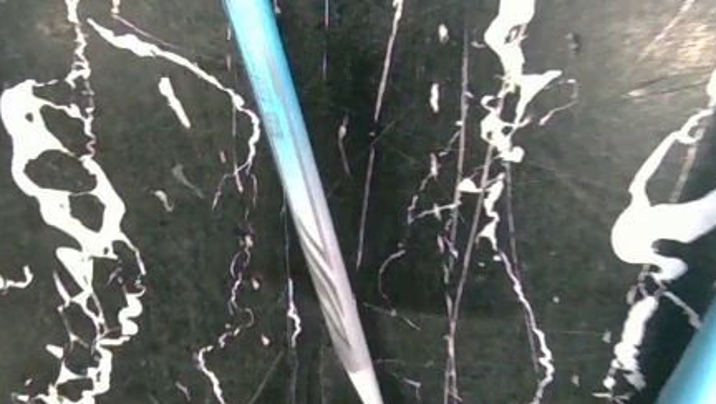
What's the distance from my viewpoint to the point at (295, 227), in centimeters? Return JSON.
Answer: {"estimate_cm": 15.6}
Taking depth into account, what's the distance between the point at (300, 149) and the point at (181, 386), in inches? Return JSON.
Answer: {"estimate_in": 3.2}
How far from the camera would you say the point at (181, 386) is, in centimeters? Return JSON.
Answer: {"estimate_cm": 18.7}
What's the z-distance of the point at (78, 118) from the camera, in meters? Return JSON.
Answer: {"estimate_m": 0.151}
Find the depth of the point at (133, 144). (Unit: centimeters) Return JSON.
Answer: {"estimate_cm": 15.2}
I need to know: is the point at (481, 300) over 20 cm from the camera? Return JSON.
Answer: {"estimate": false}
